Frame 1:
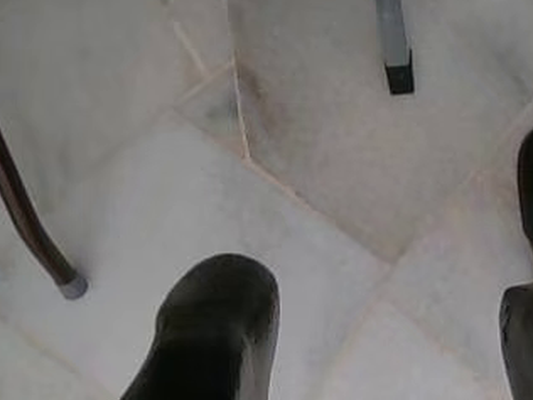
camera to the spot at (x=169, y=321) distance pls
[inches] 3.2 inches
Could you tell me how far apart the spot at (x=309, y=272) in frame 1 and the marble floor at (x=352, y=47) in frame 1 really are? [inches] 8.3 inches
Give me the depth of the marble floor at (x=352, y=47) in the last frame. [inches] 24.7 inches
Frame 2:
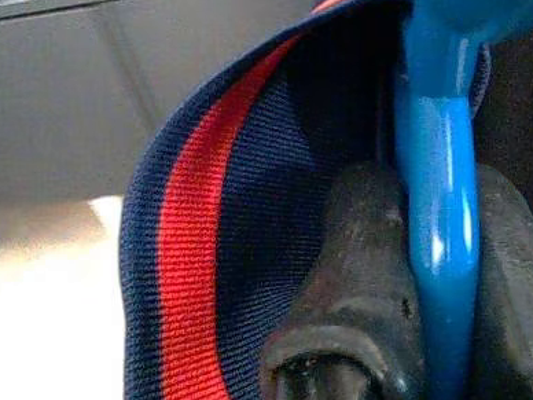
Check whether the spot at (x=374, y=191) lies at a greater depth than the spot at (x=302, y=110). no
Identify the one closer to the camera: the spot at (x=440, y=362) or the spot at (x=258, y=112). the spot at (x=440, y=362)
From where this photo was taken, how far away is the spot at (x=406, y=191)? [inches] 2.9 inches
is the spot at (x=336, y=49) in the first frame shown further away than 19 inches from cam yes
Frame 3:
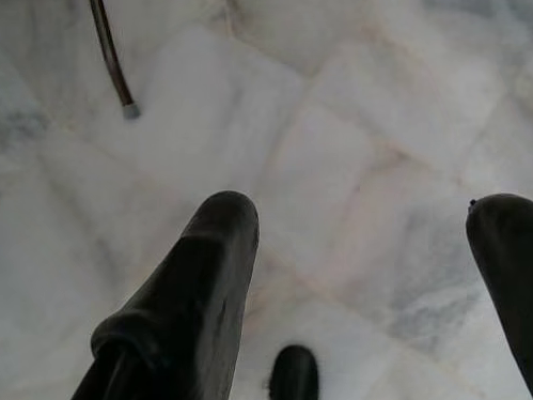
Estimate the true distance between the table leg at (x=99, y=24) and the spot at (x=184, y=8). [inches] 6.6 inches
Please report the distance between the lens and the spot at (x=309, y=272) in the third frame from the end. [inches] 25.7 inches
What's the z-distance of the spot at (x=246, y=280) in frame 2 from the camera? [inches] 4.1 inches
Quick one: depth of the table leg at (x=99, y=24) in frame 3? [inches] 27.8 inches
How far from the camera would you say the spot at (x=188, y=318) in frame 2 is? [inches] 3.7 inches
